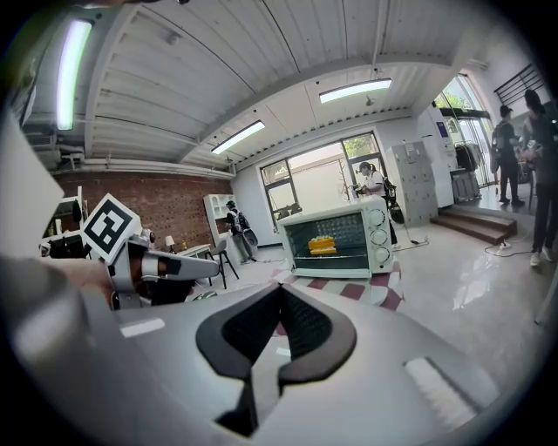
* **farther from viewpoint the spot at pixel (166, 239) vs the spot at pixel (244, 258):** the spot at pixel (244, 258)
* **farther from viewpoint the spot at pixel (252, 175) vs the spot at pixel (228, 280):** the spot at pixel (252, 175)
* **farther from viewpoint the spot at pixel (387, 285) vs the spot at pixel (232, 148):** the spot at pixel (232, 148)
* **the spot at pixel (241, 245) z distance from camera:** 3.27 m
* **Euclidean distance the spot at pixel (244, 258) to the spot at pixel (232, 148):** 2.82 m
